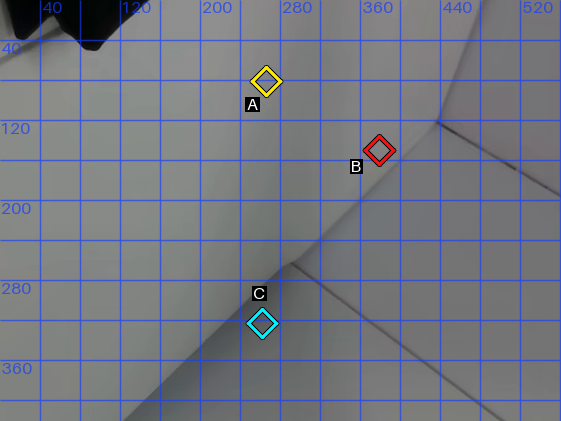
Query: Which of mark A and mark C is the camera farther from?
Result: Mark C.
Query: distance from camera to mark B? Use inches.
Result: Around 41.7 inches.
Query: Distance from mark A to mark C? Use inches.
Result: Around 15.6 inches.
